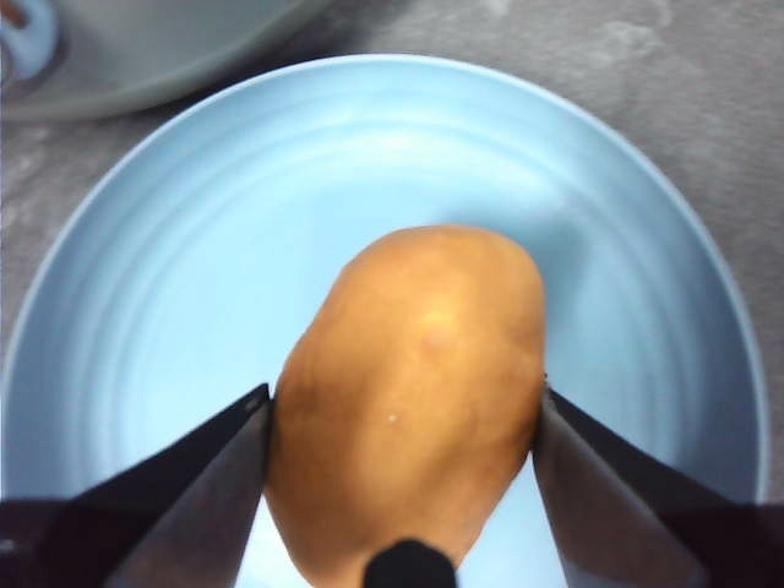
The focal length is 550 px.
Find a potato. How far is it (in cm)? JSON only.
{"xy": [412, 380], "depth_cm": 9.8}
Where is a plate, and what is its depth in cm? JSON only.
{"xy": [175, 293], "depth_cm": 17.2}
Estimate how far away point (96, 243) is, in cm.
16.3
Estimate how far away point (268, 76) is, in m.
0.159
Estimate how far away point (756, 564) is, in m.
0.060
